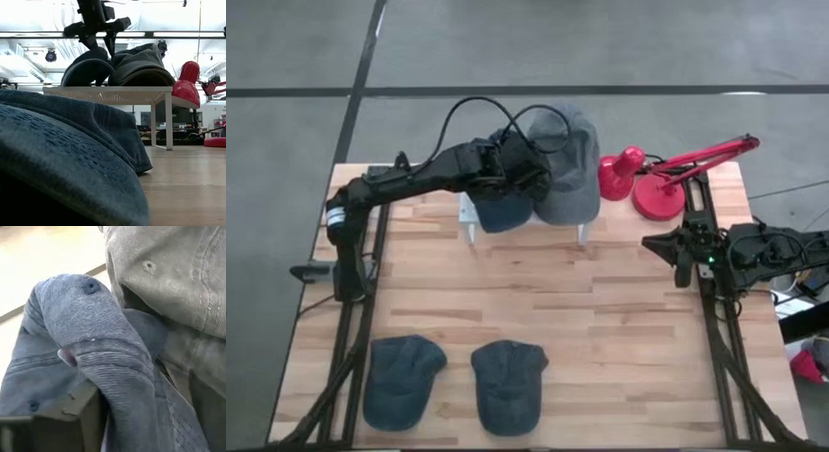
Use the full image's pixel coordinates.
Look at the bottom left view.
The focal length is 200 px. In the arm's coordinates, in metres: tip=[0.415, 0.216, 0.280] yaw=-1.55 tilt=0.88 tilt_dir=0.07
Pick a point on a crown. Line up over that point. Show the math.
Crown: pixel (112, 352)
Where the gripper would land: (151, 376)
Offset right in the picture: about -0.017 m
Offset up in the picture: about 0.000 m
Picture right, in the arm's axes = (cos(yaw), sin(yaw)) = (cos(-1.55), sin(-1.55)) = (0.021, -1.000)
Picture up, in the arm's axes = (-sin(yaw), cos(yaw)) = (1.000, 0.021)
Move = offset right * picture right + offset up * picture up = -0.017 * (0.021, -1.000) + 0.000 * (1.000, 0.021) = (0.000, 0.017) m
Goal = tip + move = (0.415, 0.216) + (0.000, 0.017) = (0.415, 0.233) m
Length of the move = sqrt(0.000^2 + 0.017^2) = 0.017 m
Already lined up (within 0.02 m)? 0.017 < 0.02, so yes
